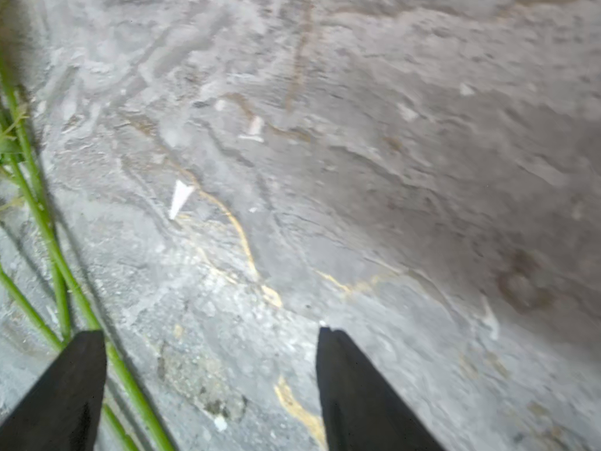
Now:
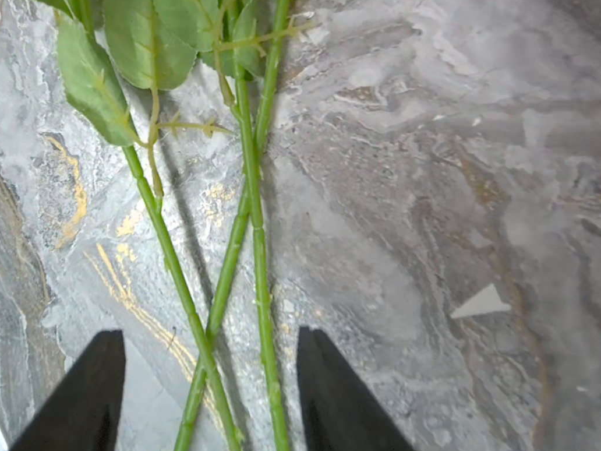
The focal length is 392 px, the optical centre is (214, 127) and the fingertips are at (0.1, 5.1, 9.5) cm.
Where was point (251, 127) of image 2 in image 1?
[27, 183]
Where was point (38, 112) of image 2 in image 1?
out of view
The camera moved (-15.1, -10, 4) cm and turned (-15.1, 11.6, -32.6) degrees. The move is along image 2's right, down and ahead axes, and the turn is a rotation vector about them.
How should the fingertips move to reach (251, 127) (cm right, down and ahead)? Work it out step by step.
In image 1: (27, 183)
Lens distortion: small
With the camera's turn undone = (27, 183) rotated by (15.1, -11.6, 32.6) degrees = (-57, -69)
Disparity in x = -57 − 251 = -308 px
Pixels from centre = -57 − 214 = -271 px
Depth = (focal length × move right − pixels from centre × move ahead) / disparity = (392 × (-15.1) − (-271) × 4) / (-308) = (-5919.2 − (-1084)) / (-308) = -4835.2 / (-308) = 15.7 cm
Right of the camera = (x − centre x) × depth / focal length = (251 − 214) × 15.7 / 392 = 1.5 cm
Down from the camera = (y − centre y) × depth / focal length = (127 − 127) × 15.7 / 392 = 0.0 cm
Offset = (right, down, depth) − fingertips = (1.5, 0.0, 15.7) − (0.1, 5.1, 9.5) = (1.4, -5.1, 6.2) cm
Would the fingertips close on that exact spot? no
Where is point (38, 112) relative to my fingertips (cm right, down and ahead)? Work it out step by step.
In image 1: out of view, so can't triangulate
Depth ≈ 19.4 cm
Right of the camera = (x − centre x) × depth / focal length = (38 − 214) × 19.4 / 392 = -8.7 cm
Down from the camera = (y − centre y) × depth / focal length = (112 − 127) × 19.4 / 392 = -0.7 cm
Offset = (right, down, depth) − fingertips = (-8.7, -0.7, 19.4) − (0.1, 5.1, 9.5) = (-8.8, -5.8, 9.9) cm
Would the fingertips close on that exact spot? no
